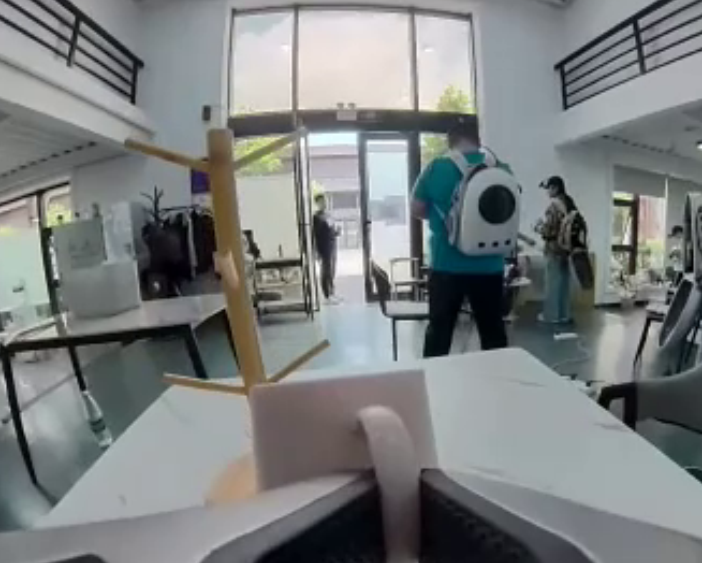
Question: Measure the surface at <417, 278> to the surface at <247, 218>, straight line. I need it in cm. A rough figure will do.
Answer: approximately 240cm

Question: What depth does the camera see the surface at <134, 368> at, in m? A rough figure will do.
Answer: approximately 2.80m

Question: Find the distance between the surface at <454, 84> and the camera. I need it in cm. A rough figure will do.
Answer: approximately 415cm

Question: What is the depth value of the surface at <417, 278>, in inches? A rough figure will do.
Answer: approximately 167in

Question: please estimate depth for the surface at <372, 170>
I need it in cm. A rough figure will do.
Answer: approximately 439cm

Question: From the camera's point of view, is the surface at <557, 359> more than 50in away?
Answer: yes

